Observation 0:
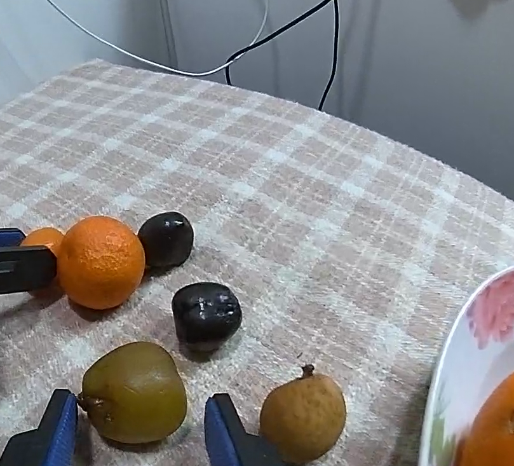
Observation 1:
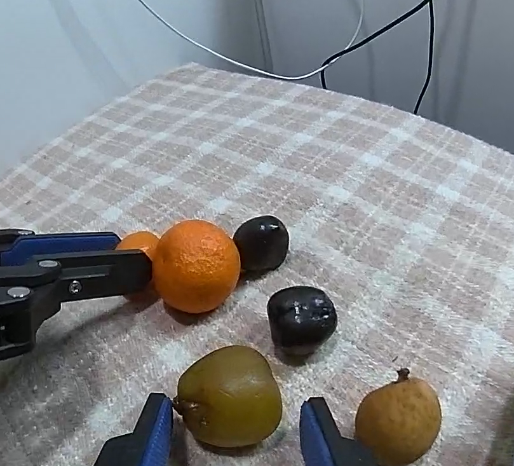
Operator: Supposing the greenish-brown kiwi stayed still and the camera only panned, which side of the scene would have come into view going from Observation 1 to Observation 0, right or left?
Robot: Right.
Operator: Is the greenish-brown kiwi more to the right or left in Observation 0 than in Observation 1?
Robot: Left.
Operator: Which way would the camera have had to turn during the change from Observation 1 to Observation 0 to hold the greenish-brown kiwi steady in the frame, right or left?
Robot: Left.
